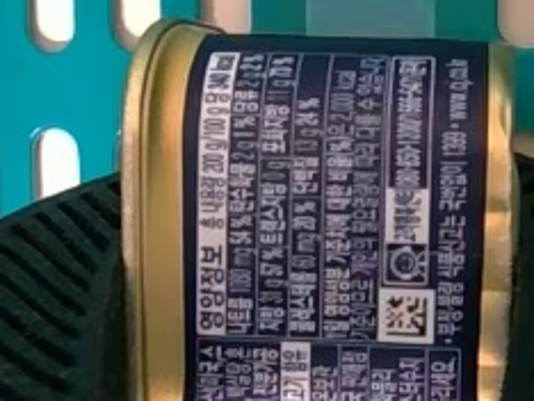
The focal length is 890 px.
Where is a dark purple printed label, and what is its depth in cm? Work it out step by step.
Location: (343, 397)
Edge pixels: (189, 358), (475, 365)
Apparent size = √((475 − 189)² + (365 − 358)²) = 286 px
True size ≈ 3.6 cm
Depth = focal length × true size ÷ apparent size = 890 × 3.6 ÷ 286 = 11.2 cm
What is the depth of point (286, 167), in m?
0.111
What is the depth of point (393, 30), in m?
0.166
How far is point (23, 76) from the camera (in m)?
0.177
